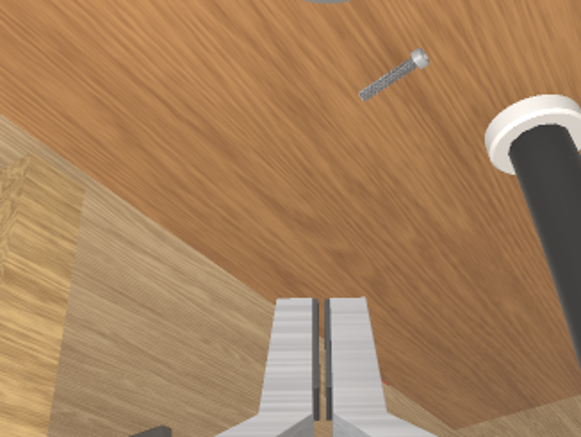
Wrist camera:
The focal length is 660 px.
(1) Which has more distance from the camera: the spot at pixel <141, 289> or the spot at pixel <407, 384>?
Solution: spot at pixel <141, 289>
(2) The spot at pixel <266, 52> is how far from the camera? Use cm. Just the number.
Solution: 49.6
(3) Work out which of the spot at pixel <458, 387> and the spot at pixel <252, 4> is closer to the camera.
Solution: spot at pixel <252, 4>
